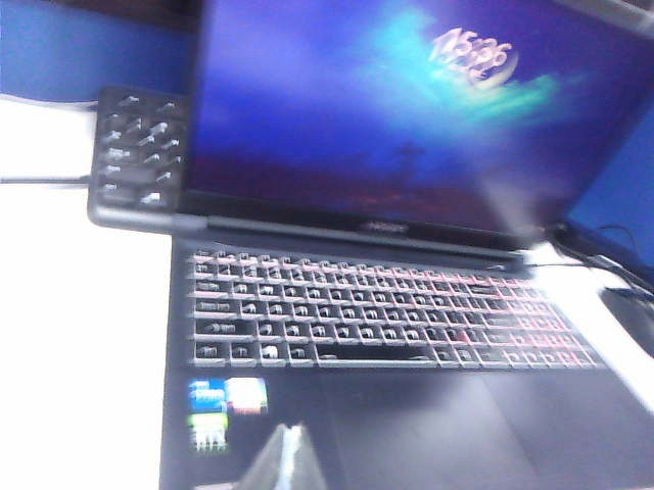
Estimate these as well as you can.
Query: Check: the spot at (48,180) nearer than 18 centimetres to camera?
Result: No.
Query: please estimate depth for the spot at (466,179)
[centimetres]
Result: About 39.7 centimetres.
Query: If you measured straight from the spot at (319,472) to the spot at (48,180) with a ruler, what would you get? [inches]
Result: 12.2 inches or so.
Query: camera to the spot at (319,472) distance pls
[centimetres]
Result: The camera is 23.7 centimetres from the spot at (319,472).
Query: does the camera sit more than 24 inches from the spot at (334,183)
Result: No.
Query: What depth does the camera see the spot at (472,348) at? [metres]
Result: The spot at (472,348) sits about 0.352 metres away.
